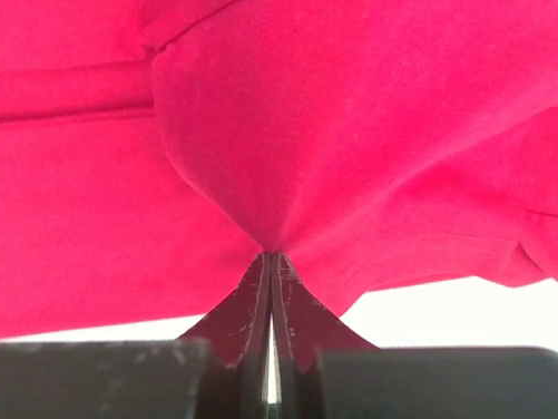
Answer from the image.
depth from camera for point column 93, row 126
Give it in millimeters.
Point column 93, row 126 sits about 187 mm away.
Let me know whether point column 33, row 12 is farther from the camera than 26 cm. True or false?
False.
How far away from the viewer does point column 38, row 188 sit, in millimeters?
Maybe 198 mm.
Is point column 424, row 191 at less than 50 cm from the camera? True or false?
True.
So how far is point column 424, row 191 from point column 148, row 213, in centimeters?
They're about 13.2 cm apart.
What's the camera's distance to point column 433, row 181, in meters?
Point column 433, row 181 sits about 0.207 m away.
